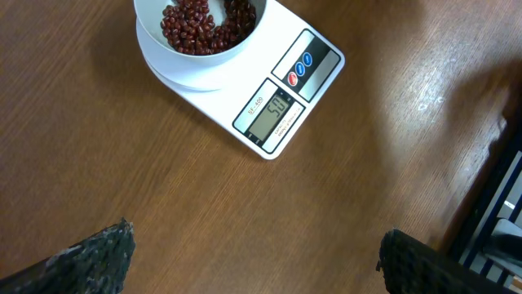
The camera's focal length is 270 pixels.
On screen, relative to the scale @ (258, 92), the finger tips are lower.
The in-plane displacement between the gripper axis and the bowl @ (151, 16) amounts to 106 millimeters to the left and 74 millimeters up.
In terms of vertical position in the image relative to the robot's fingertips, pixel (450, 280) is further down.
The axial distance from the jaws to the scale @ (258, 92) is 219 millimeters.
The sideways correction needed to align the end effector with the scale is 3 millimeters to the left.
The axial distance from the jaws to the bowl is 211 millimeters.
